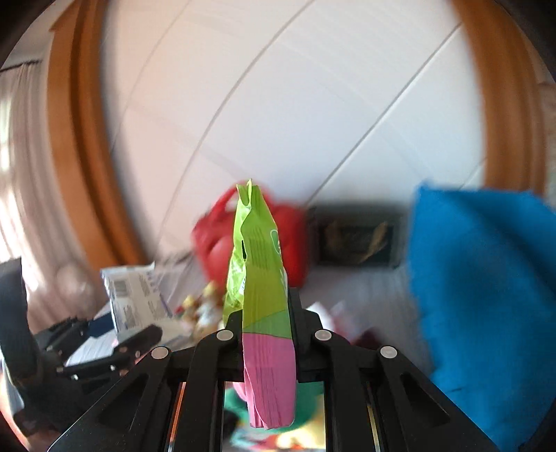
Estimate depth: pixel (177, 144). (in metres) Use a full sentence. Looking through the camera, pixel (177, 144) is about 0.668 m away.
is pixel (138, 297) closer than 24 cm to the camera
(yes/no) Yes
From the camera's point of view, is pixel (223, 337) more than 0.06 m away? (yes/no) Yes
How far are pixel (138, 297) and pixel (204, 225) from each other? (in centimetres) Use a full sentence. From pixel (138, 297) to pixel (204, 225) it is 37.7 cm.
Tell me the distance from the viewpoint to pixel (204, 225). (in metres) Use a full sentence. Pixel (204, 225) appears at a camera distance of 0.533 m.
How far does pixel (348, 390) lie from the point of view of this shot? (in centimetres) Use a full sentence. From the viewpoint of this photo, pixel (348, 390) is 4.9 cm away.
